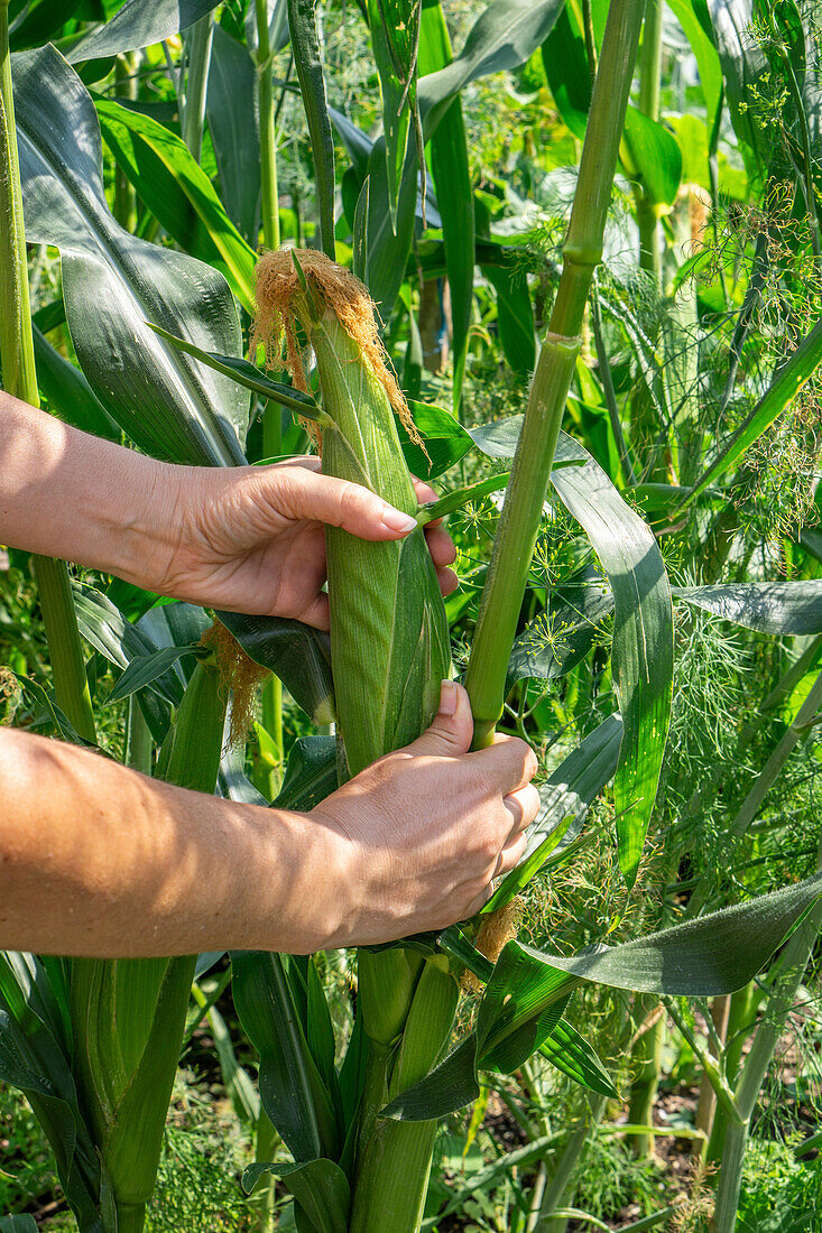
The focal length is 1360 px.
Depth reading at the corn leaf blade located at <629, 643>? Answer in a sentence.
I'd say 507 millimetres.
